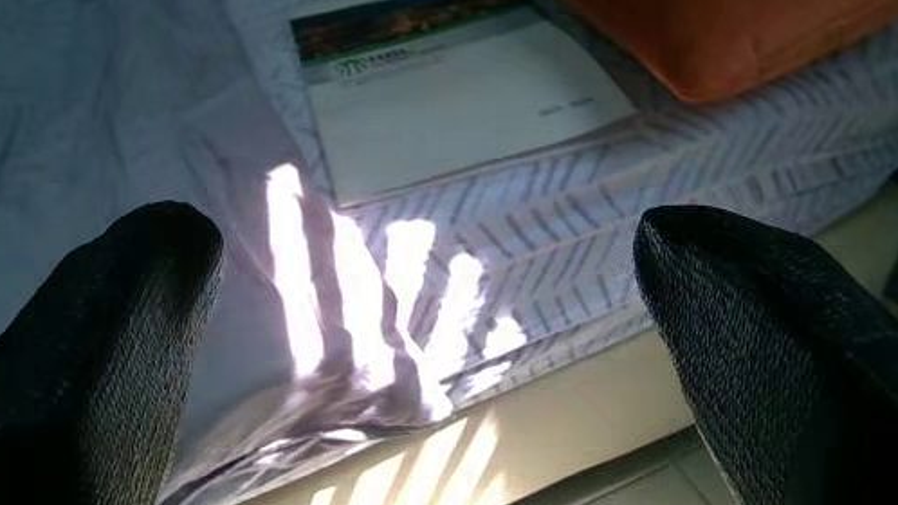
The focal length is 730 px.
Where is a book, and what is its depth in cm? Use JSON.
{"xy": [442, 80], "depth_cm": 54.8}
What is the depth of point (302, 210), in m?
0.429
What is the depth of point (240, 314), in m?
0.393
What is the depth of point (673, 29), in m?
0.424
